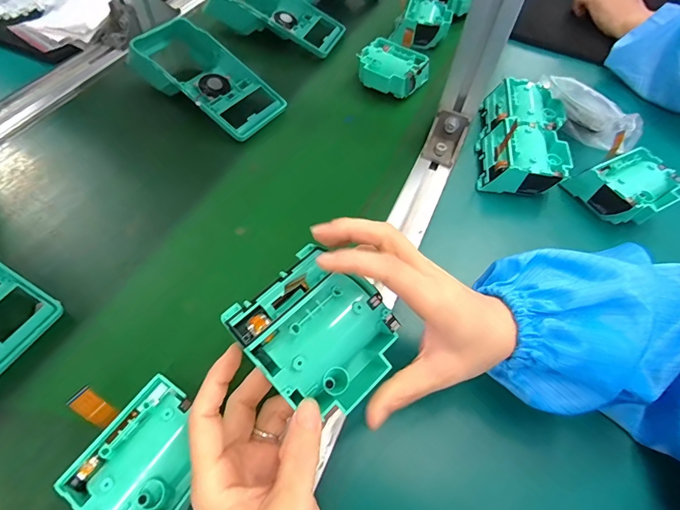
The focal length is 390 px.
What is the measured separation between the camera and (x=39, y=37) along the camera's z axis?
1.546 ft

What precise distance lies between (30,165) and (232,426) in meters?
0.363

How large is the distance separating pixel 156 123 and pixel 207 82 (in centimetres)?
7.7

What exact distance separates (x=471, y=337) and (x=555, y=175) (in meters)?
0.226

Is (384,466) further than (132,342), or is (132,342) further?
(384,466)

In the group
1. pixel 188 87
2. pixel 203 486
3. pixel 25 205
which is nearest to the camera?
pixel 203 486

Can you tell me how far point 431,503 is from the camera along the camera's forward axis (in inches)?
17.68

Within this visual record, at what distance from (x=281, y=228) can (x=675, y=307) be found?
0.386m

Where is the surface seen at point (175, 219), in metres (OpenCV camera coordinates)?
(-0.193, -0.043, 0.456)

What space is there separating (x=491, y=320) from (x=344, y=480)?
32.5cm

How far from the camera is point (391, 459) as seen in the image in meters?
0.463

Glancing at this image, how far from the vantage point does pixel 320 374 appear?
208 millimetres

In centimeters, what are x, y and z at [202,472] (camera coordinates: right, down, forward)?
(-6.6, 10.3, 19.1)

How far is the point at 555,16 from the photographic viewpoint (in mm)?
620

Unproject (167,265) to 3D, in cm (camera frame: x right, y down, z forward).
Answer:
(-19.8, 1.2, 44.5)

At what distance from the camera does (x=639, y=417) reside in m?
0.280

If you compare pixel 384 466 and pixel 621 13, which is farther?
pixel 621 13

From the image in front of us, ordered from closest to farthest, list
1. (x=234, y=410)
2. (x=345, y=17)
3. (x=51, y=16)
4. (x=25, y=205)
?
1. (x=234, y=410)
2. (x=25, y=205)
3. (x=51, y=16)
4. (x=345, y=17)

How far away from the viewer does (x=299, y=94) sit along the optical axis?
1.570ft

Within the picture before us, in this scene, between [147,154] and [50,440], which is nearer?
[50,440]

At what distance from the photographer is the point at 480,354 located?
0.227 metres

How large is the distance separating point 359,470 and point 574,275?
0.336 m

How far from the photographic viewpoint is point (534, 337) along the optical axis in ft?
0.777
